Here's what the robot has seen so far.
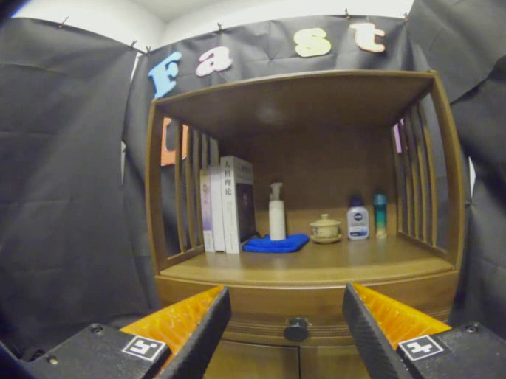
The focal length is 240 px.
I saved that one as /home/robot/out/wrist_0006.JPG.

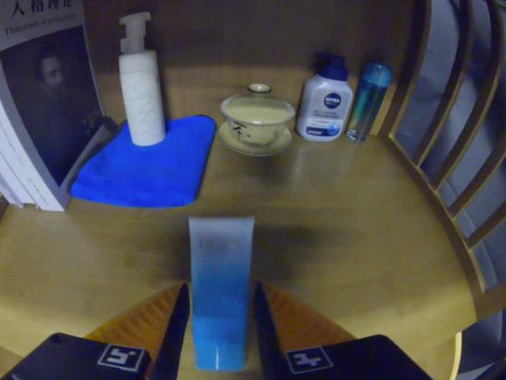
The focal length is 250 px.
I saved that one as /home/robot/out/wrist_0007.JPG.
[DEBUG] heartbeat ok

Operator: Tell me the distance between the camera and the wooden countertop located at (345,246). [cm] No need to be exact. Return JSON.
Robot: {"answer_cm": 20}
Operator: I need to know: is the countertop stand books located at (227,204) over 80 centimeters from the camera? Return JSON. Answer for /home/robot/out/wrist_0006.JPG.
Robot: {"answer": false}
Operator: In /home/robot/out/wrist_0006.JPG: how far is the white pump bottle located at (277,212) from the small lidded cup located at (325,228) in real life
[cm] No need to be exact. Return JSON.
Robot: {"answer_cm": 14}
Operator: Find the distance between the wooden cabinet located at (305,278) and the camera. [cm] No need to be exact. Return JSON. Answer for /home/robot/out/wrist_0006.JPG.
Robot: {"answer_cm": 35}
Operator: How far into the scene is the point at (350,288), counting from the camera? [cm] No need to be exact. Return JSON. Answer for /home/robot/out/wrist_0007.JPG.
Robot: {"answer_cm": 17}
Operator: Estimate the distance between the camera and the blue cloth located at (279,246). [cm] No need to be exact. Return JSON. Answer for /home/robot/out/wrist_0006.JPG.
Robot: {"answer_cm": 55}
